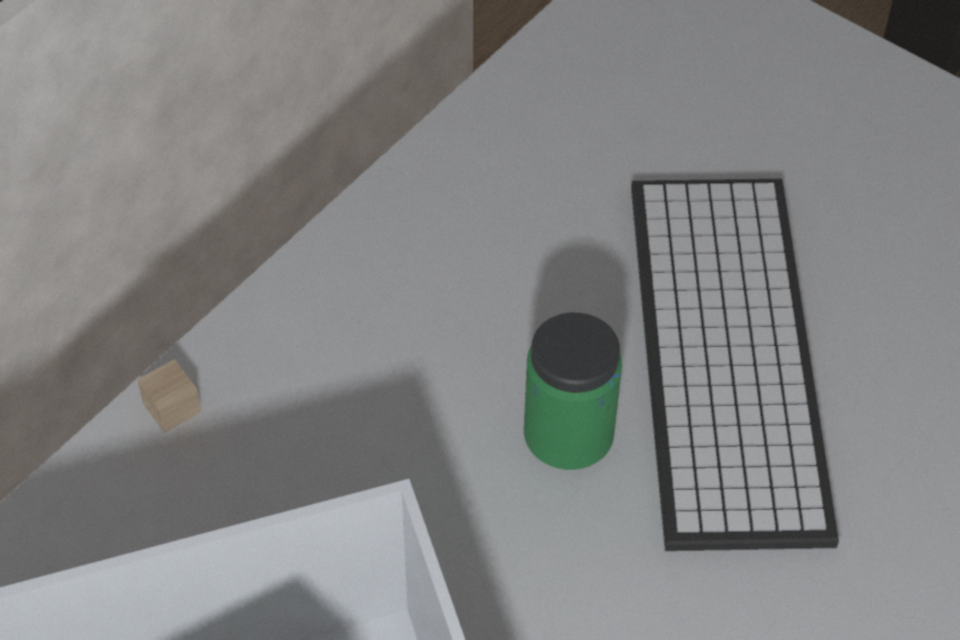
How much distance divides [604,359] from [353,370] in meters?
0.238

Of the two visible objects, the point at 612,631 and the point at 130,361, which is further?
the point at 130,361

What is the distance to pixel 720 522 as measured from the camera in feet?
4.754

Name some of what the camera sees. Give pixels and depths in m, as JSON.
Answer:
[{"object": "keyboard", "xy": [729, 368], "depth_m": 1.533}, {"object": "jar", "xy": [572, 391], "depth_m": 1.408}]

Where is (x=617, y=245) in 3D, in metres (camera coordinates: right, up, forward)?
(0.116, 0.063, 1.629)

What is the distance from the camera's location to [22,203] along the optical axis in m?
1.685

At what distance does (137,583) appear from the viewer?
127.3 cm

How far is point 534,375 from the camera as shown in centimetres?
142.4

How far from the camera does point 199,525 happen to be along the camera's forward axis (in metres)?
1.464

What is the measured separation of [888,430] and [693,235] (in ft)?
0.769

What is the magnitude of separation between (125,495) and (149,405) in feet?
0.248

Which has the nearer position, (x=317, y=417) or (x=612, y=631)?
(x=612, y=631)

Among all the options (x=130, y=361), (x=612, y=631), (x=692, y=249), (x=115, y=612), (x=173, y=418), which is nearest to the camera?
(x=115, y=612)

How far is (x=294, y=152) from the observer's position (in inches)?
79.62

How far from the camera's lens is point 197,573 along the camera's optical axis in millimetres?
1287

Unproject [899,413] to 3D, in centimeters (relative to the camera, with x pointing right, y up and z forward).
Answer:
(33.2, -7.4, 152.9)

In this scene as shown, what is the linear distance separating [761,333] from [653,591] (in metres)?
0.246

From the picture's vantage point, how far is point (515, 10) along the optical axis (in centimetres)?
291.4
